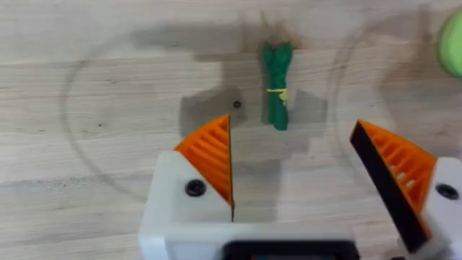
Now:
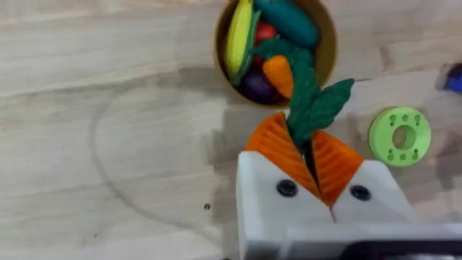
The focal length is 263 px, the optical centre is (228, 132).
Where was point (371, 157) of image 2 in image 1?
[436, 64]
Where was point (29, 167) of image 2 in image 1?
[24, 29]
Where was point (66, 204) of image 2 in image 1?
[73, 79]
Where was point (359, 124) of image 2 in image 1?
[431, 23]
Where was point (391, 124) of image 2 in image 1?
out of view
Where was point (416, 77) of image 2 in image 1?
out of view
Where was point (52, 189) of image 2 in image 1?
[54, 59]
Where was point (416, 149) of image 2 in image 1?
out of view
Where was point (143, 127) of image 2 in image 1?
out of view
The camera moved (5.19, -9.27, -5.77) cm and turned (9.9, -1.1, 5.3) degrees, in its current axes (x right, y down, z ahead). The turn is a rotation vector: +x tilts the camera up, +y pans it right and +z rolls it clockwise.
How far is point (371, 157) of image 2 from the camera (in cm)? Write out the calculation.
In image 1: (436, 64)
Lens distortion: small
Corrected for the turn = (436, 64) rotated by (-9.9, 1.1, -5.3) degrees = (432, 92)
Shift in y = 92 − 157 = -65 px
Pixels from centre = 92 − 132 = -40 px
Depth = (focal length × move down − pixels from centre × move ahead) ÷ shift = (263 × (-9.27) − (-40) × (-5.77)) ÷ (-65) = (-2438.01 − 230.8) ÷ (-65) = -2668.81 ÷ (-65) = 41.1 cm
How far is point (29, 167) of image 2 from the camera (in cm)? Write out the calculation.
In image 1: (24, 29)
Lens distortion: small
Corrected for the turn = (24, 29) rotated by (-9.9, 1.1, -5.3) degrees = (35, 97)
Shift in y = 97 − 167 = -70 px
Pixels from centre = 97 − 132 = -35 px
Depth = (focal length × move down − pixels from centre × move ahead) ÷ shift = (263 × (-9.27) − (-35) × (-5.77)) ÷ (-70) = (-2438.01 − 201.95) ÷ (-70) = -2639.96 ÷ (-70) = 37.7 cm
